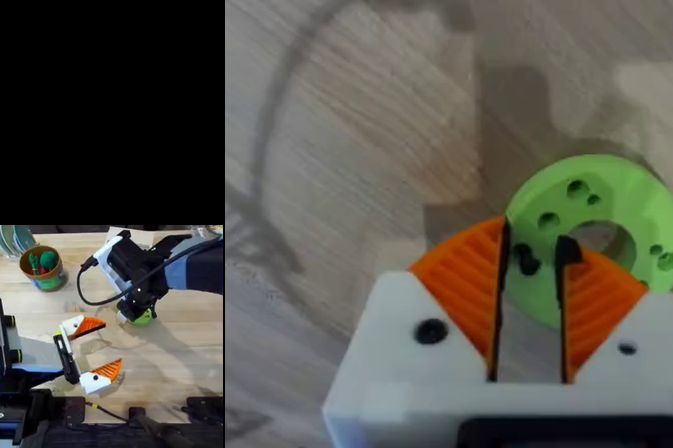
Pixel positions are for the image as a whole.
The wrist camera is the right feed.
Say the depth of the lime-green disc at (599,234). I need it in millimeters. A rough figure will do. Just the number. 205
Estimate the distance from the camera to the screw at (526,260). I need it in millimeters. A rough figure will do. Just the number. 195
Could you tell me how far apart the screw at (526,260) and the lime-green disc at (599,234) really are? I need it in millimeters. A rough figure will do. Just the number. 39
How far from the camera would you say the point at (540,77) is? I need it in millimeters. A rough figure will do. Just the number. 190
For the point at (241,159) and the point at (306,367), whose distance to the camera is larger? point at (306,367)
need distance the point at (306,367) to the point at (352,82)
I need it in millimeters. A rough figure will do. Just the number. 157
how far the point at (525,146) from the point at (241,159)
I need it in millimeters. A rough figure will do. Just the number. 125
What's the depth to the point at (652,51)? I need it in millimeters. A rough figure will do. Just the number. 181
